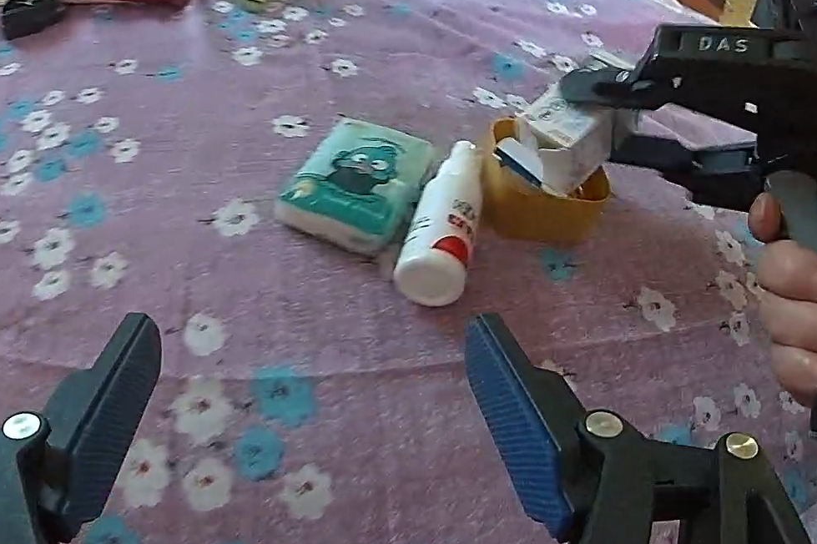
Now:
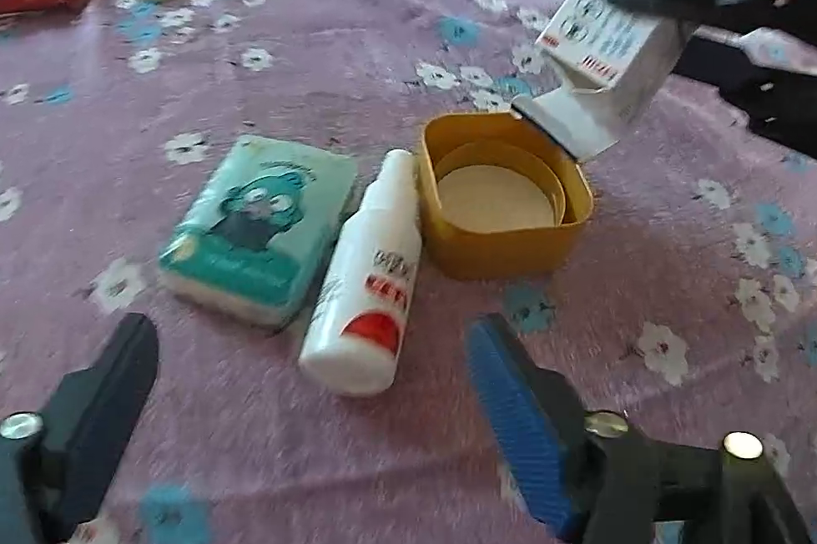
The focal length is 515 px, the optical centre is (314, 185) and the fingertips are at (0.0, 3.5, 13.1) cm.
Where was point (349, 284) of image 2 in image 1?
[435, 220]
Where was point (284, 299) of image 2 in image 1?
[381, 230]
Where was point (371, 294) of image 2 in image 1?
[452, 226]
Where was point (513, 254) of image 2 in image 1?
[546, 227]
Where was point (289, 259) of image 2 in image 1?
[386, 202]
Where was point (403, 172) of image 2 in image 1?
[468, 155]
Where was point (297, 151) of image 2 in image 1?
[388, 132]
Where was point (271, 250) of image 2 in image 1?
[374, 195]
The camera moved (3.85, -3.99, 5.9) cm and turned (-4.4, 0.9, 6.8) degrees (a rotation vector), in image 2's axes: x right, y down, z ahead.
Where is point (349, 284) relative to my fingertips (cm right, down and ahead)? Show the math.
Match in image 1: (435, 220)
Lens distortion: small
With the camera's turn undone = (435, 220) rotated by (4.4, -0.9, -6.8) degrees = (427, 166)
Parallax in y = 166 - 284 = -118 px
Pixels from centre = 166 - 185 = -19 px
Depth = (focal length × move down - pixels from centre × move ahead) / parallax = (515 × (-3.99) - (-19) × 5.9) / (-118) = (-2054.85 - (-112.1)) / (-118) = -1942.75 / (-118) = 16.5 cm
Right of the camera = (x - centre x) × depth / focal length = (349 - 314) × 16.5 / 515 = 1.1 cm
Down from the camera = (y - centre y) × depth / focal length = (284 - 185) × 16.5 / 515 = 3.2 cm
From the fingertips = (right, down, depth) - fingertips = (1.1, 3.2, 16.5) - (0.0, 3.5, 13.1) = (1.1, -0.3, 3.4) cm
Between the fingers? no
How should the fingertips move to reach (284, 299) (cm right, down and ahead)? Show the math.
Match in image 1: (381, 230)
Lens distortion: small
With the camera's turn undone = (381, 230) rotated by (4.4, -0.9, -6.8) degrees = (375, 183)
Parallax in y = 183 - 299 = -116 px
Pixels from centre = 183 - 185 = -2 px
Depth = (focal length × move down - pixels from centre × move ahead) / parallax = (515 × (-3.99) - (-2) × 5.9) / (-116) = (-2054.85 - (-11.8)) / (-116) = -2043.05 / (-116) = 17.6 cm
Right of the camera = (x - centre x) × depth / focal length = (284 - 314) × 17.6 / 515 = -1.0 cm
Down from the camera = (y - centre y) × depth / focal length = (299 - 185) × 17.6 / 515 = 3.9 cm
From the fingertips = (right, down, depth) - fingertips = (-1.0, 3.9, 17.6) - (0.0, 3.5, 13.1) = (-1.0, 0.4, 4.5) cm
Between the fingers? no
